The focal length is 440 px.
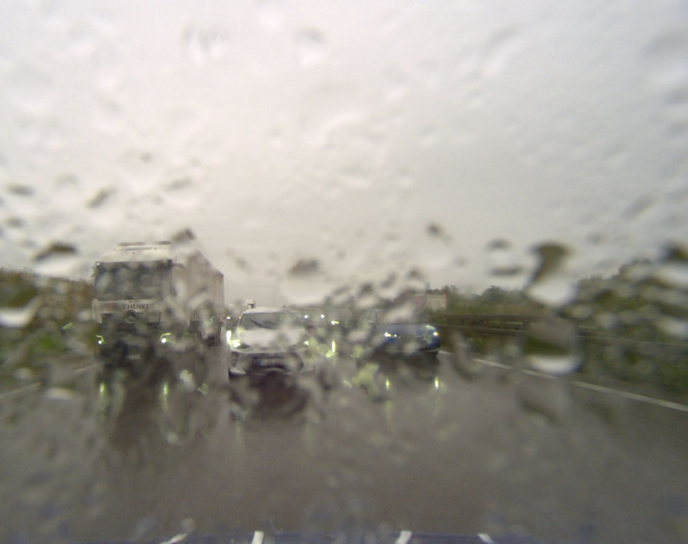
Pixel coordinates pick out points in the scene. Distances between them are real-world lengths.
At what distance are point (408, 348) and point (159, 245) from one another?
898 cm

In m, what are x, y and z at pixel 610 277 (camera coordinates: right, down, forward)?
(29.12, 1.00, 57.02)

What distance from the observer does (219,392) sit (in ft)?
27.5

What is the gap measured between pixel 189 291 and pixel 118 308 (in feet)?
10.2

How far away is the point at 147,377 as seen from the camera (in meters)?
10.2

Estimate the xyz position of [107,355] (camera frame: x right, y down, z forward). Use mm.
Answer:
(-6788, 2346, 11194)

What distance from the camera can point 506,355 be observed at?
13186 mm

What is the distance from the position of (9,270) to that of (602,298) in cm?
5472

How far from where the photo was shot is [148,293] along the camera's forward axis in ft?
38.4

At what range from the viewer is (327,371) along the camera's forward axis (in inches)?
444

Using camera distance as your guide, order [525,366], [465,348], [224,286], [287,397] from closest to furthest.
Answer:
[287,397], [525,366], [465,348], [224,286]

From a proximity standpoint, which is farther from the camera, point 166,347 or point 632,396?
point 166,347

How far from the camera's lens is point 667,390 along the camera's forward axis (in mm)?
8425

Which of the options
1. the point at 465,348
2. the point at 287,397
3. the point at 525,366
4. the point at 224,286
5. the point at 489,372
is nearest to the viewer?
the point at 287,397

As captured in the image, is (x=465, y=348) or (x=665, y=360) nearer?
(x=665, y=360)

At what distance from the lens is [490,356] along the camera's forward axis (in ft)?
47.7

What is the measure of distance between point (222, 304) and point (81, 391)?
55.0 feet

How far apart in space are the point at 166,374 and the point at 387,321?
6.63 m

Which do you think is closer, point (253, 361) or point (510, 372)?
point (253, 361)

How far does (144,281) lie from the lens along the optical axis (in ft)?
44.7

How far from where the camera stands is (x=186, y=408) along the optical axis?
6982 millimetres

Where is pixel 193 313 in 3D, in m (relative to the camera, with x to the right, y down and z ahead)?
(-5.47, 1.43, 14.69)

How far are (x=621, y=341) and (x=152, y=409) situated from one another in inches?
404
